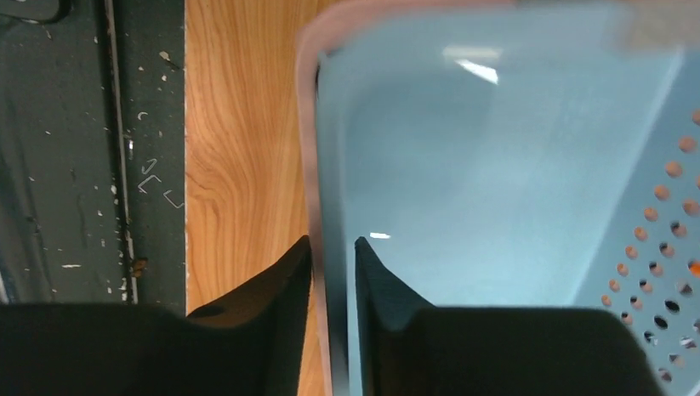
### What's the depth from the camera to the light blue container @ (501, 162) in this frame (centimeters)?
around 21.9 centimeters

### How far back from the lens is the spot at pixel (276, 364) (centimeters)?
around 6.2 centimeters

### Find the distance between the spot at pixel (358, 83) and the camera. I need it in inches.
around 7.2 inches

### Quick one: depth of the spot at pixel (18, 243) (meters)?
around 0.204 meters

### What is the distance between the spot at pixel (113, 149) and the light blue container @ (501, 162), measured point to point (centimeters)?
around 22.0 centimeters

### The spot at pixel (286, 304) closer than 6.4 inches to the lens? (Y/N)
Y

